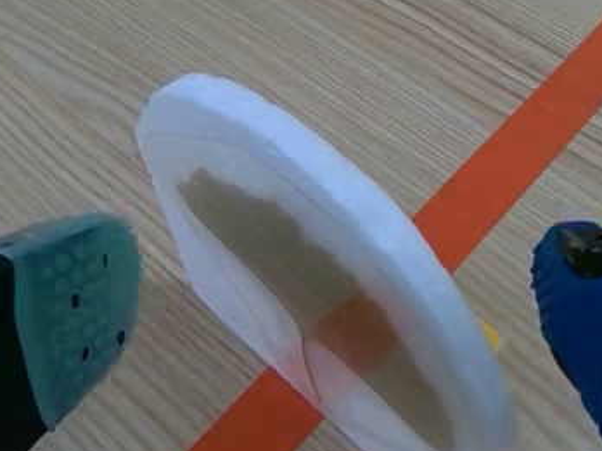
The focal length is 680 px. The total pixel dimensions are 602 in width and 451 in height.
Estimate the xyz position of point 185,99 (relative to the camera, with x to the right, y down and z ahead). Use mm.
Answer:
(-16, -18, 101)

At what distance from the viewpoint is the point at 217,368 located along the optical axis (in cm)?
17.9

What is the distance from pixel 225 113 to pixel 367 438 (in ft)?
0.287

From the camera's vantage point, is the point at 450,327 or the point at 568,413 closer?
the point at 450,327

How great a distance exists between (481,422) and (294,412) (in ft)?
0.262

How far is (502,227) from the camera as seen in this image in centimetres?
18.9

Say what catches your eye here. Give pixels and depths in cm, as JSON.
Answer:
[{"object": "card", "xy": [303, 280], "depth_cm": 11.4}]

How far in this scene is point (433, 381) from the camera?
10.1 centimetres

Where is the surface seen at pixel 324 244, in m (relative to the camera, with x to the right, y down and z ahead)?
(0.004, 0.003, 0.098)

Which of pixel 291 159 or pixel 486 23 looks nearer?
pixel 291 159

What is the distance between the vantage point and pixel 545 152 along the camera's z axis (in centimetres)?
20.0

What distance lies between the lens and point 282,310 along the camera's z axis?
0.133 meters

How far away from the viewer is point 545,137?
20.2cm

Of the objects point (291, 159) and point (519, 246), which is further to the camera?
point (519, 246)

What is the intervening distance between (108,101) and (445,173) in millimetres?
112

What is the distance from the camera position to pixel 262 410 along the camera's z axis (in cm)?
17.2

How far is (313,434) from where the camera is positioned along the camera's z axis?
16.7cm

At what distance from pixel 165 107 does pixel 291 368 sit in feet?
0.250
